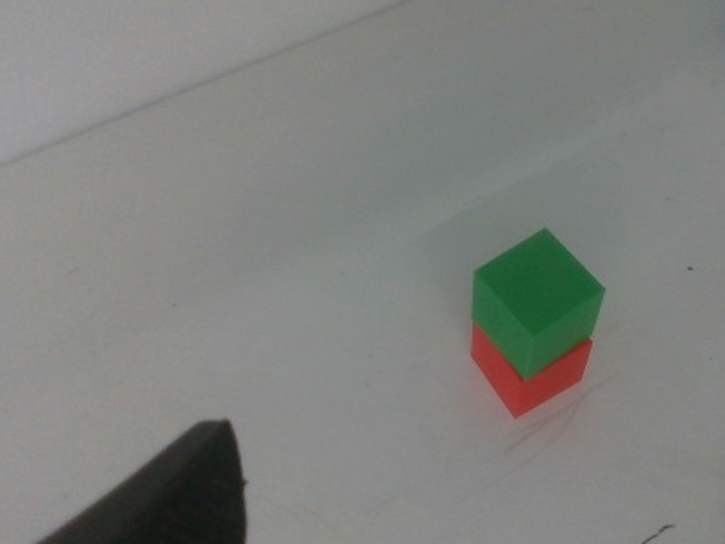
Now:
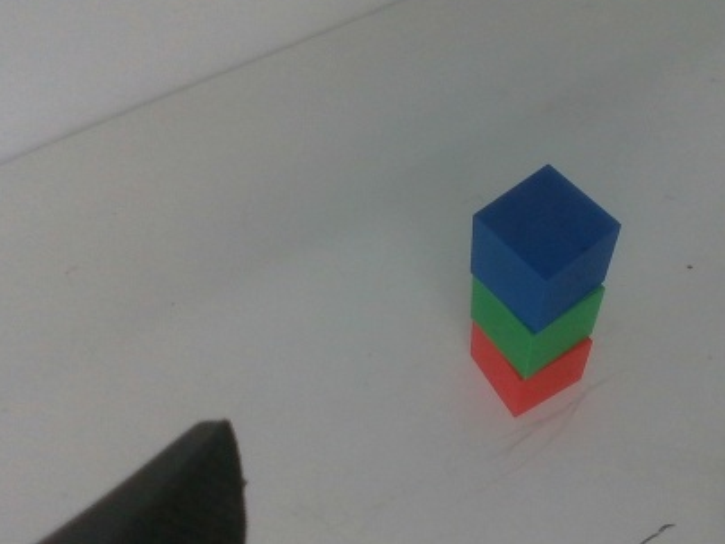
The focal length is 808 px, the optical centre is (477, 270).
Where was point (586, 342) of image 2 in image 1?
[586, 343]
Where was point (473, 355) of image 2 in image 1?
[473, 356]
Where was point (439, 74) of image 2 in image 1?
[440, 75]
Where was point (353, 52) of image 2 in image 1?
[354, 54]
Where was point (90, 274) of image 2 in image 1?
[91, 275]
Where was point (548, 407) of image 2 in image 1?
[548, 408]
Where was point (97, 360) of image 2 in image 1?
[99, 361]
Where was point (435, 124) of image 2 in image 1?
[436, 125]
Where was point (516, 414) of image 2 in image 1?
[516, 415]
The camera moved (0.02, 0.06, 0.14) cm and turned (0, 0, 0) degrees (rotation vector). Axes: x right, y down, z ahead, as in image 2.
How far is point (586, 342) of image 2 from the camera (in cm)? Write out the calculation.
In image 1: (586, 343)
Lens distortion: small
Corrected for the turn = (586, 343) rotated by (0, 0, 0) degrees = (586, 343)
Shift in y = 343 − 342 = 1 px, too small to triangulate
Depth by eye ≈ 45.5 cm
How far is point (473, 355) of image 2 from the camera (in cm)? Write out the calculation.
In image 1: (473, 356)
Lens distortion: small
Corrected for the turn = (473, 356) rotated by (0, 0, 0) degrees = (473, 356)
Shift in y = 356 − 355 = 1 px, too small to triangulate
Depth by eye ≈ 50.2 cm
